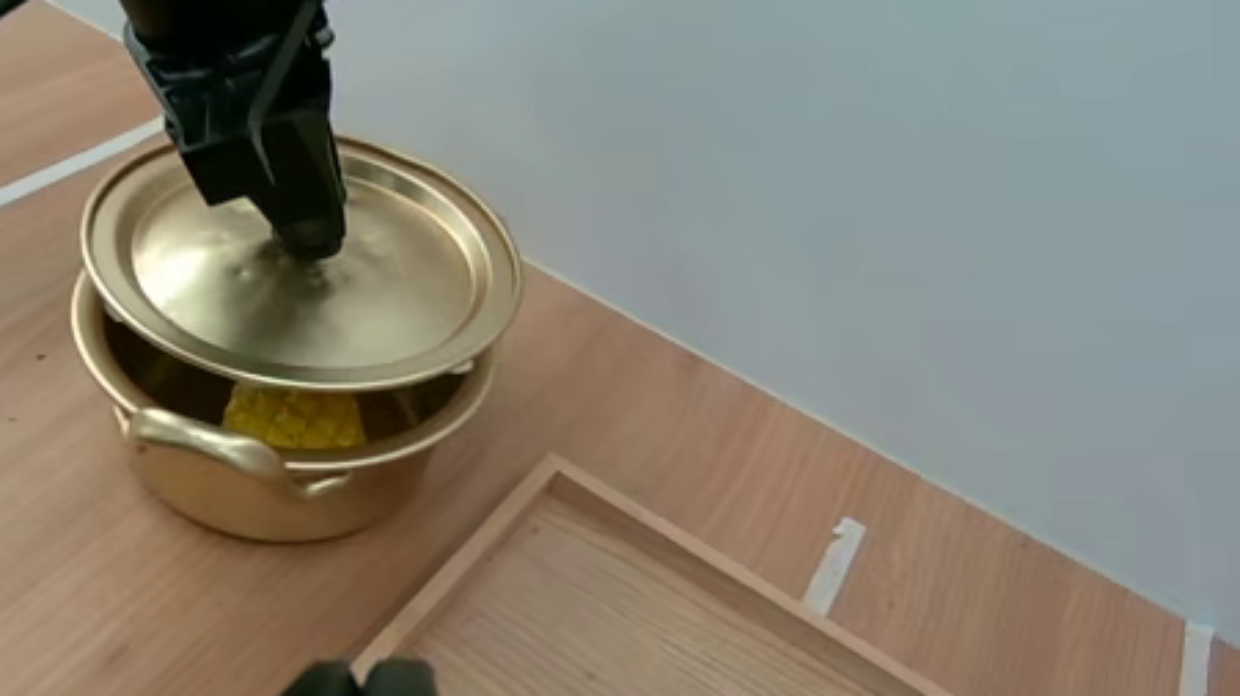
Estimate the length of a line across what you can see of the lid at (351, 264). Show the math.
Real span ≈ 16.8 cm
Endpoints: (86, 264), (521, 264)
Apparent span = 521 − 86 = 435 px
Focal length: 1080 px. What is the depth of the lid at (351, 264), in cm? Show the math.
Distance = focal length × real span ÷ apparent span = 1080 × 16.8 ÷ 435 = 41.7 cm
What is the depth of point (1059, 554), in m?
0.521
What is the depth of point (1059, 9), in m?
0.402
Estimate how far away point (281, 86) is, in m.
0.328
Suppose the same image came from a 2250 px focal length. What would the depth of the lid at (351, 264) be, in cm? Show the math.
Distance = focal length × real span ÷ apparent span = 2250 × 16.8 ÷ 435 = 86.9 cm
